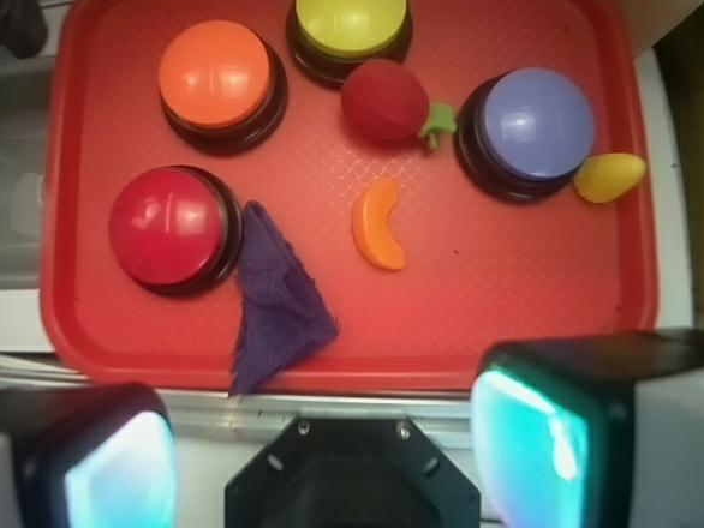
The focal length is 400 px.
What's farther from the viewpoint: pixel (144, 311) or pixel (670, 69)? Answer in a sentence.
Answer:
Pixel (670, 69) is more distant.
Tell me the distance from the camera to pixel (83, 131). Tell me briefly.
Answer:
About 26 cm from the camera.
Estimate the camera's range to pixel (503, 57). Tell me briefly.
Answer:
Maybe 28 cm.
Estimate the distance between the camera and pixel (560, 316). Answer in a sentence.
Answer:
Pixel (560, 316) sits about 27 cm away.
Compute the depth of pixel (457, 85) in camera coordinates. Tell me briefly.
Answer:
Looks like 27 cm.
How far is pixel (518, 235) from where the picture was taken? Tell me briefly.
Answer:
Approximately 27 cm.
